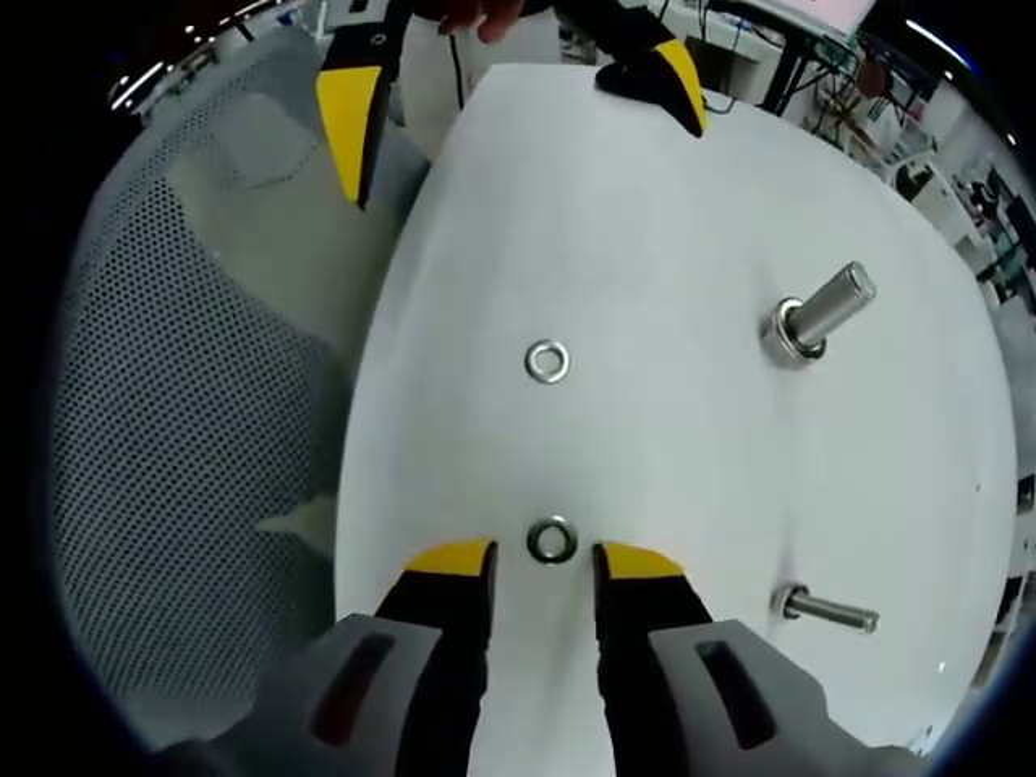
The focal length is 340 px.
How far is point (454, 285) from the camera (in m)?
0.162
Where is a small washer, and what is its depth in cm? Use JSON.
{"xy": [556, 522], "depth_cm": 12.8}
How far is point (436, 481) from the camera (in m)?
0.134
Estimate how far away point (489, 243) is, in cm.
17.0
